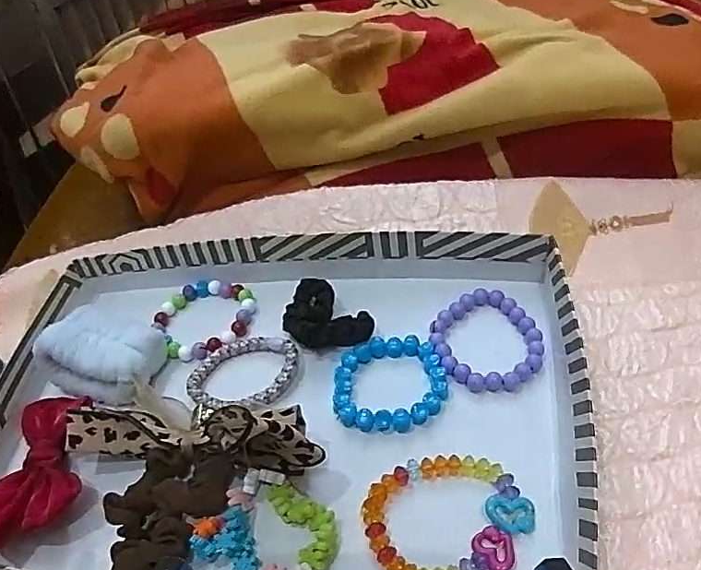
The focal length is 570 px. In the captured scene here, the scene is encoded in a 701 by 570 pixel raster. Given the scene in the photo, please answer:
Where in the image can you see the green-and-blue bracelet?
(276, 533)

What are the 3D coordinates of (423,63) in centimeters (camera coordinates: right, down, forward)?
(5.1, -16.1, 38.5)

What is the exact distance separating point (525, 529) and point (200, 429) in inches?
6.34

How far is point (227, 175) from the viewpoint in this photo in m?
0.414

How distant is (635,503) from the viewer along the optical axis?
0.224 meters

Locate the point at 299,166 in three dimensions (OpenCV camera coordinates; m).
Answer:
(-0.037, -0.088, 0.409)

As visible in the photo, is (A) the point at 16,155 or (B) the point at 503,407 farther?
(A) the point at 16,155

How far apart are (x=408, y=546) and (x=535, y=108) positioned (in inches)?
11.45

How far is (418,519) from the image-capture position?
23.3 cm

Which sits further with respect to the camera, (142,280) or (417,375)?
(142,280)

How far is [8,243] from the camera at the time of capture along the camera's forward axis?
25.72 inches

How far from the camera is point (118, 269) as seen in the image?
0.380 metres

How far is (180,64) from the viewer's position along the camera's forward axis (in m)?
0.426

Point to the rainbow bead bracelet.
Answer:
(446, 519)

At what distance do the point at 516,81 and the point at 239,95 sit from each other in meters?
0.185

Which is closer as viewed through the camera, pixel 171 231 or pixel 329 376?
pixel 329 376

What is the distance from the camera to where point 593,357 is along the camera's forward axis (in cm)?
29.1

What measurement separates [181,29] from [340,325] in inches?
18.00

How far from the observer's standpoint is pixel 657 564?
19.9 centimetres
